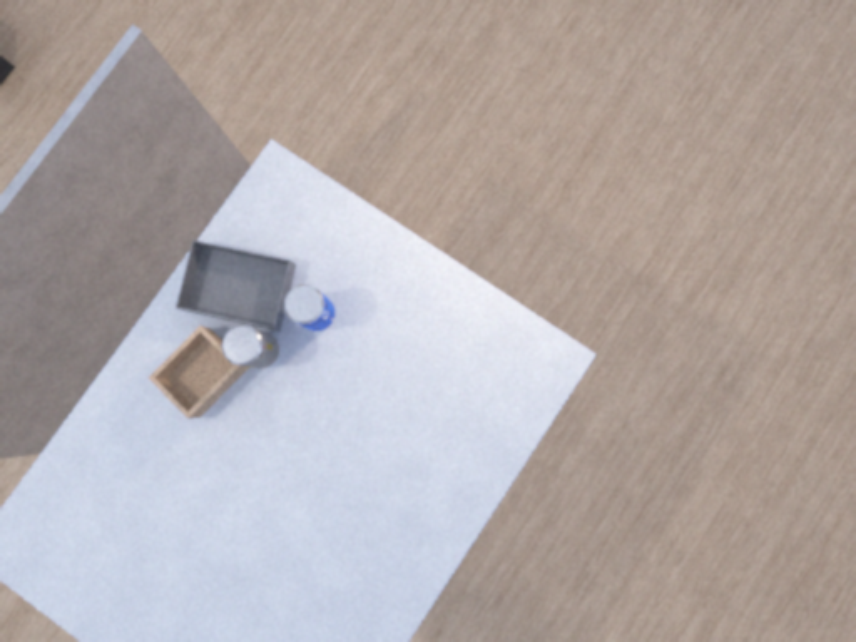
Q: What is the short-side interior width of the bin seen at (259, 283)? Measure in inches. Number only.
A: 5
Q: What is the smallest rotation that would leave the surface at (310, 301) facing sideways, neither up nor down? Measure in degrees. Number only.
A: 89
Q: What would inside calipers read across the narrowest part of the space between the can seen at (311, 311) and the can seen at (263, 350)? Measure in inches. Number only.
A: 2
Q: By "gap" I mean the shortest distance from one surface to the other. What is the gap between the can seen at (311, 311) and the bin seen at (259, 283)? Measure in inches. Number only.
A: 1
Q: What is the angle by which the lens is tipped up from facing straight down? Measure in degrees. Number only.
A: 7
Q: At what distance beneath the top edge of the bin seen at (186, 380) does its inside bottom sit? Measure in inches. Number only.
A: 2
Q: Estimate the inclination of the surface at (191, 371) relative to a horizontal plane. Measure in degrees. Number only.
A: 0
